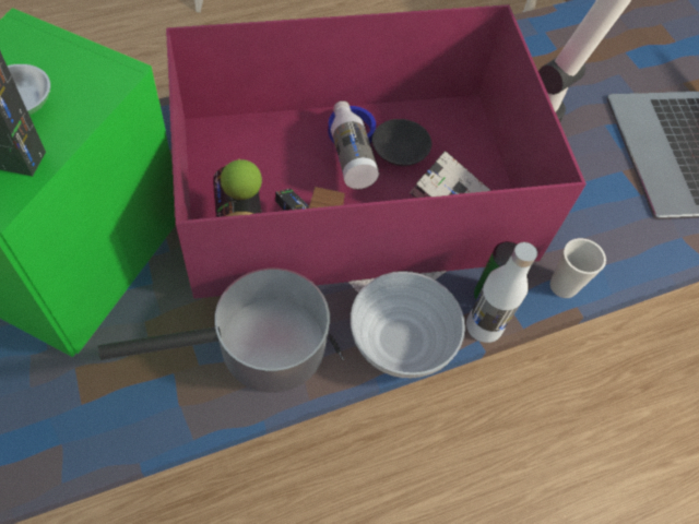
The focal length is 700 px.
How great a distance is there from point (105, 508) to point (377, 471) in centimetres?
65.3

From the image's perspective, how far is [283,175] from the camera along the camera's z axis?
1286 millimetres

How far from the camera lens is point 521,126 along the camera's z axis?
1.240m

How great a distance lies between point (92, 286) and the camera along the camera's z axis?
3.379 ft

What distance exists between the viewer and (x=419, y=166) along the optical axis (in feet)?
4.334

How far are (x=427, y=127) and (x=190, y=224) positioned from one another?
1.953 ft

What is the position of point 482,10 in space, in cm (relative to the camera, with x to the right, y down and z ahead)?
(23.3, -44.4, 124.1)

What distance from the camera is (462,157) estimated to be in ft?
4.396

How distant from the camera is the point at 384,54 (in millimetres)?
1288

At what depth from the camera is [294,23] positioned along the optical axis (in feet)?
3.905

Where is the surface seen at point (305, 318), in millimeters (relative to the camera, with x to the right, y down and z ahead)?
(-72, 92, 1137)

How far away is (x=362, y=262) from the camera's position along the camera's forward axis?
1134mm

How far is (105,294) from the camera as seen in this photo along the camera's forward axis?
1.079 meters

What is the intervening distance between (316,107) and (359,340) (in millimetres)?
519

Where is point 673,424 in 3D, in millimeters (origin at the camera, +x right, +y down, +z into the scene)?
(836, 419, 1843)

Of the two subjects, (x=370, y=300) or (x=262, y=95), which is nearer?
(x=370, y=300)

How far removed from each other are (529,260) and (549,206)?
0.165 metres

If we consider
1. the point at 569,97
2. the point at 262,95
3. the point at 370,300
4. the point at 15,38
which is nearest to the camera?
the point at 15,38

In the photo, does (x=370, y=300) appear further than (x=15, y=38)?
Yes

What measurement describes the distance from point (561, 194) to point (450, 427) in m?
0.897

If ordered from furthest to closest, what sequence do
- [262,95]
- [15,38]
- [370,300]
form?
[262,95], [370,300], [15,38]

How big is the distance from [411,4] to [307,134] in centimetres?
150.1
